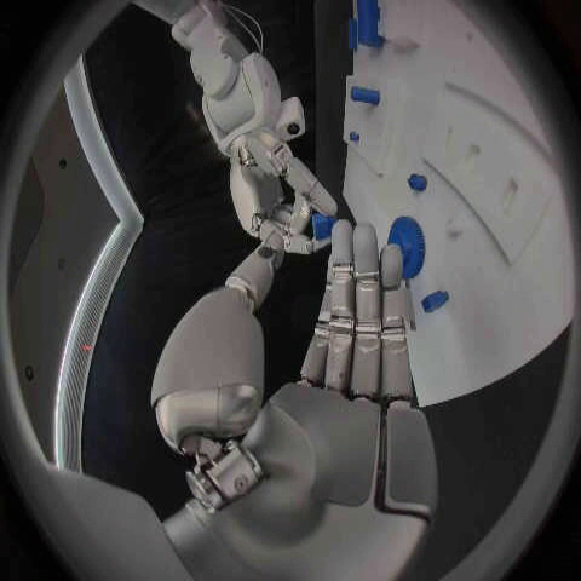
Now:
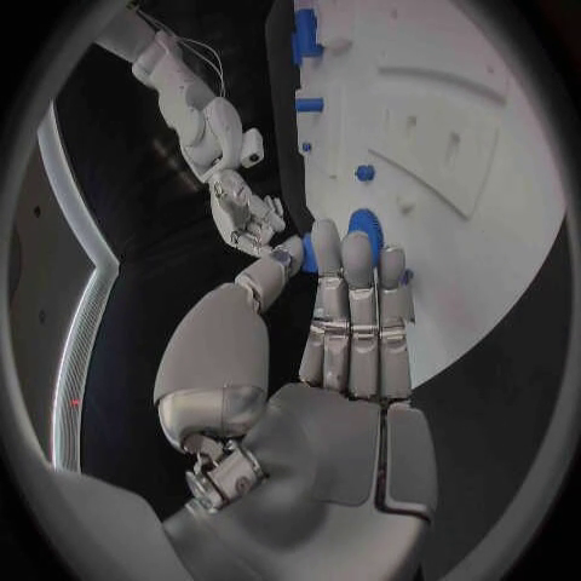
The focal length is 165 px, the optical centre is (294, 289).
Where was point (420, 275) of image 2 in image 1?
[457, 302]
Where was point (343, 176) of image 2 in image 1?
[391, 177]
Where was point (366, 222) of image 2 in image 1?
[410, 232]
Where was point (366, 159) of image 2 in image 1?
[420, 168]
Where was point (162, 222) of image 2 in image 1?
[191, 185]
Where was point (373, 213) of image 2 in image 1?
[419, 226]
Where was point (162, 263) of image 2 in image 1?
[188, 225]
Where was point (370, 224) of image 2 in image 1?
[415, 236]
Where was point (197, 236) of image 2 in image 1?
[225, 204]
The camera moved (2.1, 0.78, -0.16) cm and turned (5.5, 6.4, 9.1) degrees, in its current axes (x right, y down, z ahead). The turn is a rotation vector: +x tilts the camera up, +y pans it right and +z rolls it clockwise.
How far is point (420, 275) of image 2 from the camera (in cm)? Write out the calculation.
Match in image 1: (457, 302)
Lens distortion: too large to triangulate
Depth by eye ≈ 12.5 cm
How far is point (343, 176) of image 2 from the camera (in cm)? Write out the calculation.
Match in image 1: (391, 177)
Lens distortion: too large to triangulate
Depth by eye ≈ 20.6 cm
